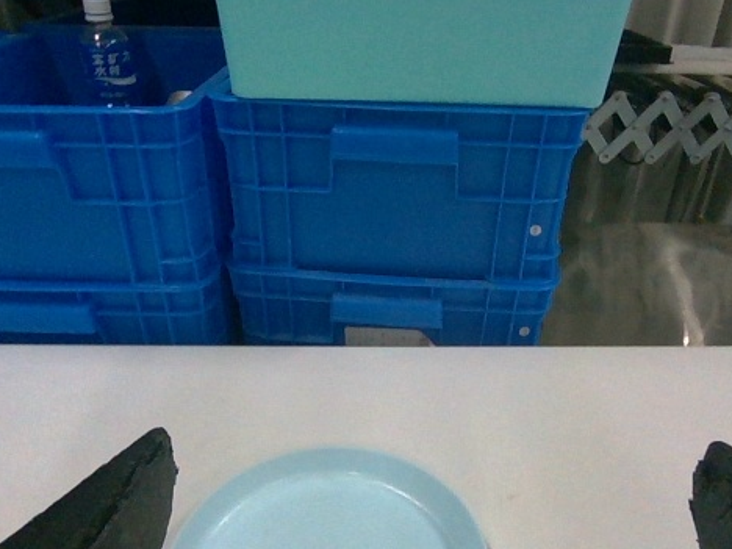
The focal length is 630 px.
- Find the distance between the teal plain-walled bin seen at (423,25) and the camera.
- approximately 47.5 cm
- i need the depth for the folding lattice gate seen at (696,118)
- approximately 137.8 cm
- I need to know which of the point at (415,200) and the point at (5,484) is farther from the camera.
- the point at (415,200)
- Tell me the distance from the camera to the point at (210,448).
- approximately 45.0 cm
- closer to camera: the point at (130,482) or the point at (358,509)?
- the point at (130,482)
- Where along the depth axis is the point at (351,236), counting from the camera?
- approximately 56.7 cm
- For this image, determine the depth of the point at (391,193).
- approximately 54.4 cm
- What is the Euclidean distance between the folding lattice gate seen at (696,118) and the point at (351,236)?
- approximately 114.2 cm
